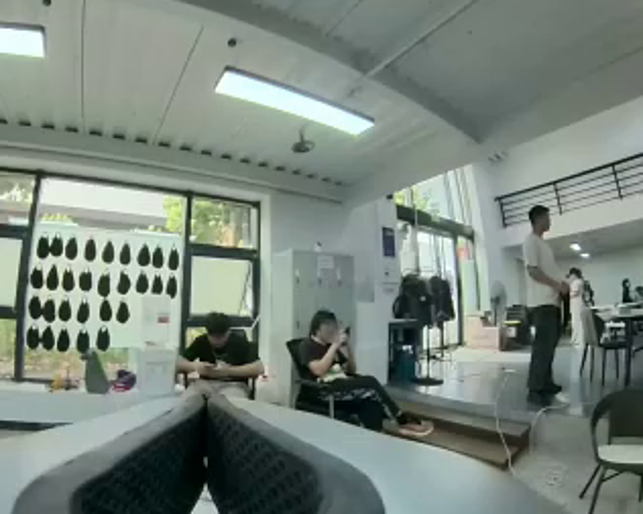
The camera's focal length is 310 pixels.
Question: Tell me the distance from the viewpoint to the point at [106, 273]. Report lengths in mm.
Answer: About 2554 mm from the camera.

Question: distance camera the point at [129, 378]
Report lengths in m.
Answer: Roughly 2.46 m.

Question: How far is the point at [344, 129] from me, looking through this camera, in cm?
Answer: Maybe 225 cm.

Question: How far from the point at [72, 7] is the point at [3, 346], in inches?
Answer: They're about 117 in apart.

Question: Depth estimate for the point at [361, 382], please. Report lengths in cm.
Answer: 238 cm.

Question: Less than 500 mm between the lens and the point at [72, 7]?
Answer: nope

